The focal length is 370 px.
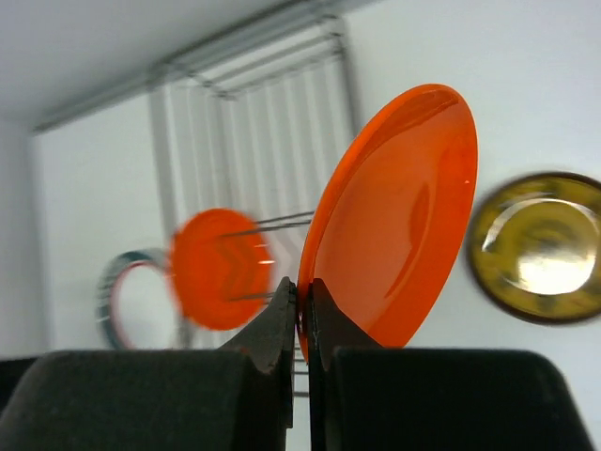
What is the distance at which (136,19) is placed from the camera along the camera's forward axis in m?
0.491

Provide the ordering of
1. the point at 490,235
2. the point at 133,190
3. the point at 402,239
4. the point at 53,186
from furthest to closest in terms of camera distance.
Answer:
the point at 53,186, the point at 133,190, the point at 490,235, the point at 402,239

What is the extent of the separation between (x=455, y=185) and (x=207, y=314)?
319 mm

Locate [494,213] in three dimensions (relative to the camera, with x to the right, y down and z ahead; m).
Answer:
(0.204, -0.015, 0.395)

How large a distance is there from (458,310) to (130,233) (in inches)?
21.38

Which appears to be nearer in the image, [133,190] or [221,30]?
[221,30]

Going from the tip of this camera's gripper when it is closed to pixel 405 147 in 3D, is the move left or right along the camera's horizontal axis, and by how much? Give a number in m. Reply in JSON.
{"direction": "right", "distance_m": 0.052}

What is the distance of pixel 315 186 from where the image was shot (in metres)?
0.490

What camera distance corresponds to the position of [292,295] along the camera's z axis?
0.121 m

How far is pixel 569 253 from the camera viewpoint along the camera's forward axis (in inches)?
14.42

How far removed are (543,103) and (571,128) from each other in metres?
0.037

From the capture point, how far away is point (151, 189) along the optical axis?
62.5cm

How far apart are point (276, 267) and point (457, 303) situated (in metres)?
0.234

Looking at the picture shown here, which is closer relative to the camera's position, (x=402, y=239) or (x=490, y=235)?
(x=402, y=239)

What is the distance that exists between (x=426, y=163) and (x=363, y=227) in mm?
53

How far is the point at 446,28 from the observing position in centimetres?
41.8

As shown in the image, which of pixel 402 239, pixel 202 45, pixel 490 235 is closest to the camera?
pixel 402 239

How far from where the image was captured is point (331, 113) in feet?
1.574

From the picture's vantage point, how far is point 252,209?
53.4 cm

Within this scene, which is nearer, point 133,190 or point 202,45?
point 202,45

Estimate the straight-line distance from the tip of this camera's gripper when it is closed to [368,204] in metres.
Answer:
0.056

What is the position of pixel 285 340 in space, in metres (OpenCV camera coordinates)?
(-0.004, 0.026, 0.085)

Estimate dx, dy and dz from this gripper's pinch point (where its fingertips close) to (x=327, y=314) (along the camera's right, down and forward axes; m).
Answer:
(0.008, 0.001, -0.047)

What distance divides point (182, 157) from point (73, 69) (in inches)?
8.82

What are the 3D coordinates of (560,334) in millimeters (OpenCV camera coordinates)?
(259, 107, 370)

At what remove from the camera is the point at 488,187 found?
398mm

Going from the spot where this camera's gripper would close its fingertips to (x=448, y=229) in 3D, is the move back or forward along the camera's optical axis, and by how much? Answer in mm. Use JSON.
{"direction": "forward", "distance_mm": 68}
